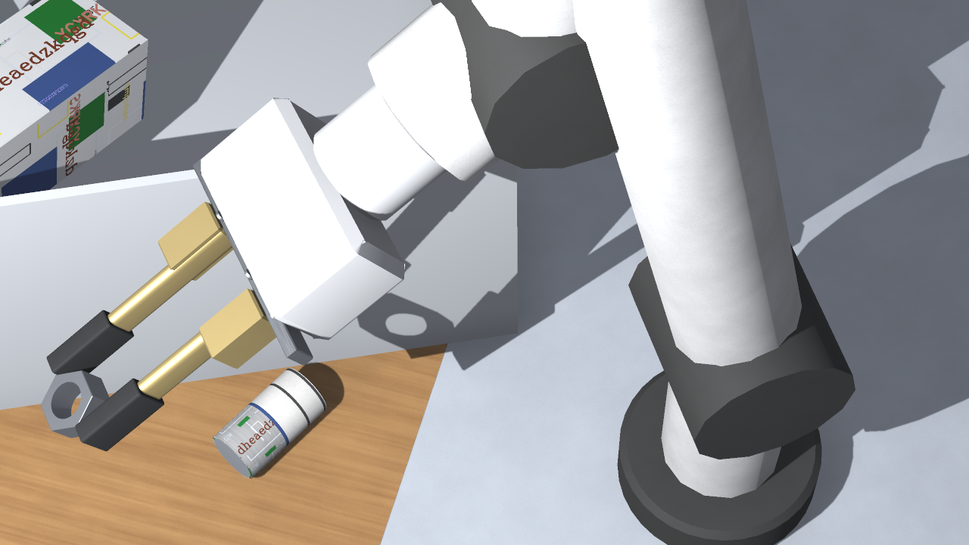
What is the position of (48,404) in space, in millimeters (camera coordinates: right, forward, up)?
(-192, 969, -58)

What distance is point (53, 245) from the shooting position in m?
1.16

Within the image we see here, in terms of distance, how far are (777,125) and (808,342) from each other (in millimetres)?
333

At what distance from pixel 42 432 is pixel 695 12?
625 millimetres

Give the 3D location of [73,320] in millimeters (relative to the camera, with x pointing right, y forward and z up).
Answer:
(-230, 1229, -27)

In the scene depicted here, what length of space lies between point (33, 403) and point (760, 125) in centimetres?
56.3

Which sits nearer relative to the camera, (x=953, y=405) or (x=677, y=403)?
(x=677, y=403)

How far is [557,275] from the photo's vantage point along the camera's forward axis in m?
1.35

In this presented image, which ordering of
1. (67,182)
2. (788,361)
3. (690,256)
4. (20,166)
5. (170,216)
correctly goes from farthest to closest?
(67,182), (20,166), (170,216), (788,361), (690,256)

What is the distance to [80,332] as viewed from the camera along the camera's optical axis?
96.9 centimetres

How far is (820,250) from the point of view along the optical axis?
53.20 inches

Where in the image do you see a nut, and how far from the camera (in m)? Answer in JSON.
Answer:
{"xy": [65, 397], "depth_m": 0.975}

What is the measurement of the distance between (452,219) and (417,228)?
0.02 meters

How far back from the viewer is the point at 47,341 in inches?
48.97

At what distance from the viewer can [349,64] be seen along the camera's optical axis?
142.2cm

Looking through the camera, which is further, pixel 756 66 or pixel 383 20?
pixel 383 20

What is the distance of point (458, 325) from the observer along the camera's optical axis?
1.30 metres

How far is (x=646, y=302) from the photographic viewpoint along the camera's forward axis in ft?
3.72
